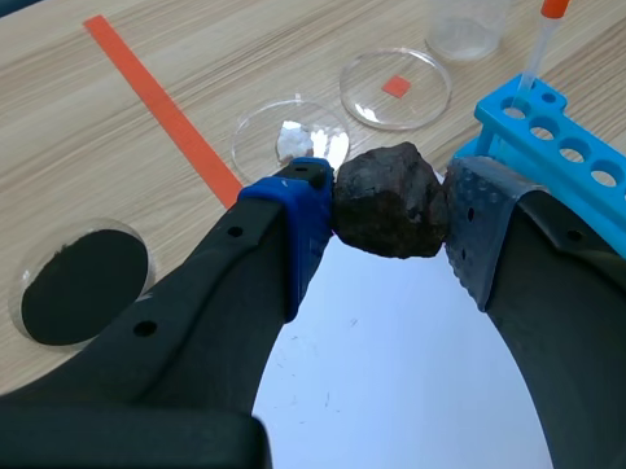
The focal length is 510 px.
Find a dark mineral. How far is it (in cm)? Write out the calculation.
Location: (390, 198)
Endpoints: (333, 192), (449, 206)
Apparent size = sqrt((449 - 333)^2 + (206 - 192)^2) = 117 px
True size ≈ 3.2 cm
Depth = focal length * true size / apparent size = 510 * 3.2 / 117 = 13.9 cm
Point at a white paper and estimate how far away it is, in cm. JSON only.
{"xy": [392, 381], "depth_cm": 29.3}
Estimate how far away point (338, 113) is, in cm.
41.6
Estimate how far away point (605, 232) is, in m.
0.288
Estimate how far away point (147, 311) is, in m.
0.080
